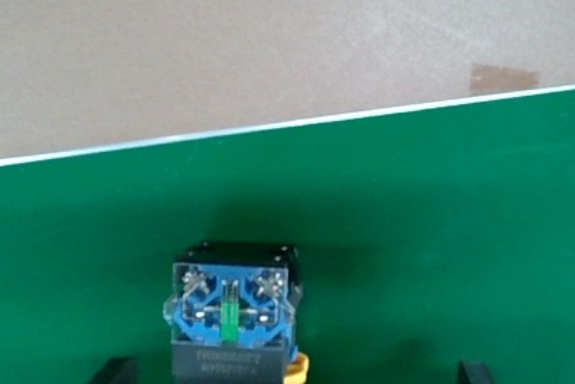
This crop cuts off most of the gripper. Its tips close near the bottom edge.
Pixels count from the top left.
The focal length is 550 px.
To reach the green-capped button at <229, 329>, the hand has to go left.
